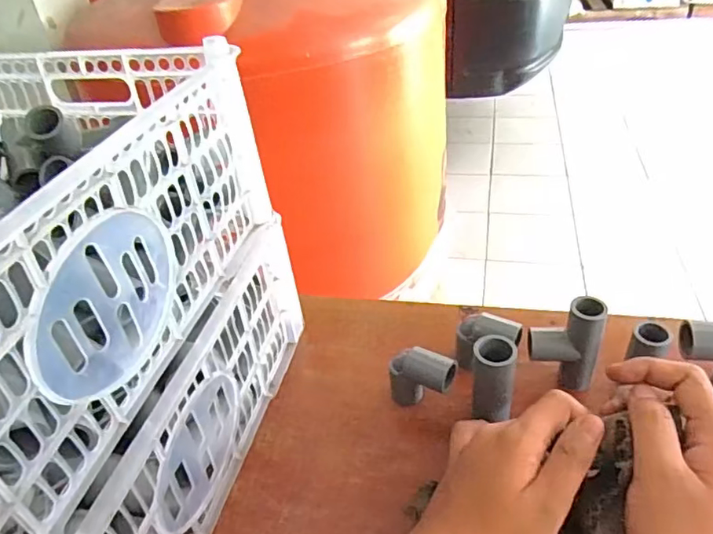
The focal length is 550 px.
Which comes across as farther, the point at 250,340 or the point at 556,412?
the point at 250,340

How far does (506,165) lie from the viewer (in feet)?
7.56

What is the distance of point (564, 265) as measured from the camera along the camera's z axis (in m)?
1.77

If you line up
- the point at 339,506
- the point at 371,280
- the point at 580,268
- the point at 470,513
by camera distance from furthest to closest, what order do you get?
1. the point at 580,268
2. the point at 371,280
3. the point at 339,506
4. the point at 470,513

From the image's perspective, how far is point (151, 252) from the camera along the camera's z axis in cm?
34.0

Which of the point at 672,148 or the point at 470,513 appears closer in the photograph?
the point at 470,513

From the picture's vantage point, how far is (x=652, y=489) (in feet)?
1.04

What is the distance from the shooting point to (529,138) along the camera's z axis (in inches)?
97.36

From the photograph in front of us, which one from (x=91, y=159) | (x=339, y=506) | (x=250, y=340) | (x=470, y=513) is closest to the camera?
(x=91, y=159)

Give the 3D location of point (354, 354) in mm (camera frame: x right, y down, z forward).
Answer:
(-2, 87, 552)

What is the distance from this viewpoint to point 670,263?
174.9 centimetres

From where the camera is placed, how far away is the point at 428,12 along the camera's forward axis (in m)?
1.00

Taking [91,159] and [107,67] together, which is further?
[107,67]

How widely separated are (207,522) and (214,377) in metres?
0.11

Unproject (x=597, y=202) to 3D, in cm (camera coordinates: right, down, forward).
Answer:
(87.3, -23.4, 200.1)

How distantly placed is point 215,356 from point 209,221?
10.0 cm

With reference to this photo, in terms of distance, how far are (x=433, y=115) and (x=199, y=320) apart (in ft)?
2.77

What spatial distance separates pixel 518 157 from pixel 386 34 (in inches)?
61.20

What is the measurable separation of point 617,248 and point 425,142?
40.25 inches

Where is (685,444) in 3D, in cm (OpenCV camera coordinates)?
(20.4, 11.0, 34.2)

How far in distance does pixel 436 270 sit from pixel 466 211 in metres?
0.83

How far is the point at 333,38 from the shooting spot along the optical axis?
2.782 feet

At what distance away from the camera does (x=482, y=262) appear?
179.9 cm
